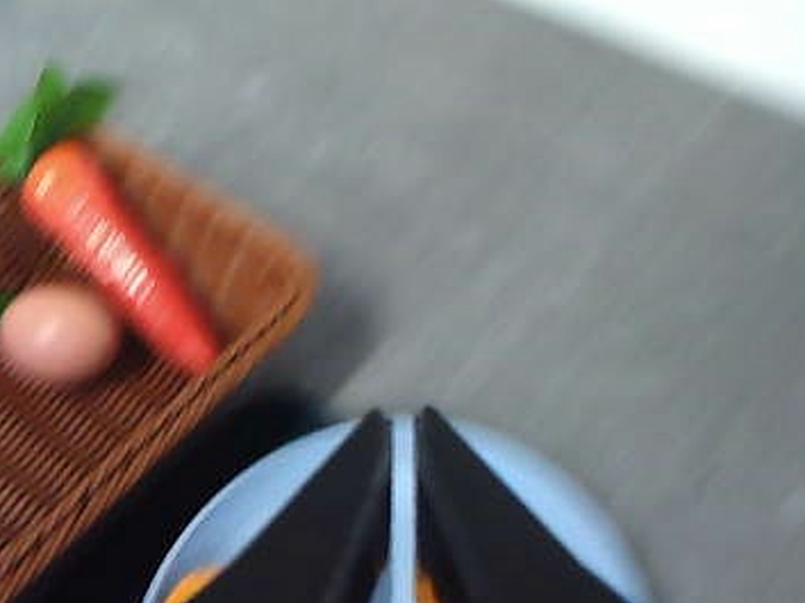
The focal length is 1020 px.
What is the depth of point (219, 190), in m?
0.629
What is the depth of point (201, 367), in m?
0.490
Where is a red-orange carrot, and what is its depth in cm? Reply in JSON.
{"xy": [73, 201], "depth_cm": 50.8}
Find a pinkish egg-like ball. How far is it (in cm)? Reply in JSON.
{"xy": [57, 333], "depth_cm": 47.8}
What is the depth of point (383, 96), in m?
0.702
